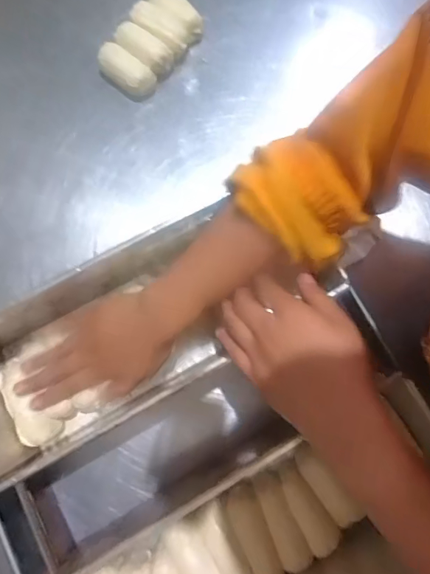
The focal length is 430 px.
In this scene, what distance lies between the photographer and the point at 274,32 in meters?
0.56

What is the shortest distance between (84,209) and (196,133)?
0.591 feet

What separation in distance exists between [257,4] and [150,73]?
0.664 feet

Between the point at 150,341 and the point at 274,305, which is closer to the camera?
the point at 274,305

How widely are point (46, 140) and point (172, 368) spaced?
34.1 centimetres

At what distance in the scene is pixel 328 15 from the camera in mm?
566

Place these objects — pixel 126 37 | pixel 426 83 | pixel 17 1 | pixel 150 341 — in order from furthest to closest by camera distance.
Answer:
pixel 17 1
pixel 126 37
pixel 150 341
pixel 426 83

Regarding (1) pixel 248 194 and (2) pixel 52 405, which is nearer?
(1) pixel 248 194

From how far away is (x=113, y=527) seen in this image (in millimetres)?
485

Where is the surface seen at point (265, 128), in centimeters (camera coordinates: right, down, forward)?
(6.9, -21.9, 56.3)

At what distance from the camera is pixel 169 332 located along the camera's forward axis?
393mm

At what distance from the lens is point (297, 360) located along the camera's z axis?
0.972 ft

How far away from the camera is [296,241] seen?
309 mm

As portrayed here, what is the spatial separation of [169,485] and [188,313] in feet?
0.70

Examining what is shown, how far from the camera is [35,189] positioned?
563 mm

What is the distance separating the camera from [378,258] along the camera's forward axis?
0.53 meters

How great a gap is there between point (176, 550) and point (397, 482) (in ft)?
0.91

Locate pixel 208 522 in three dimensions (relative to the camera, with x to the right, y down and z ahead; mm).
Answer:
(-5, 233, 458)

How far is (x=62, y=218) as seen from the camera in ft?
1.86

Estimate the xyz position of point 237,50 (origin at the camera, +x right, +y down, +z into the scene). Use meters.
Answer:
(0.031, -0.333, 0.564)

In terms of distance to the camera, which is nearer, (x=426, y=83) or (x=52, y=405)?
(x=426, y=83)

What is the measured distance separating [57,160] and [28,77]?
5.16 inches

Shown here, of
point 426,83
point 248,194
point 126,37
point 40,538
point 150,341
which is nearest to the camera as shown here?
point 426,83
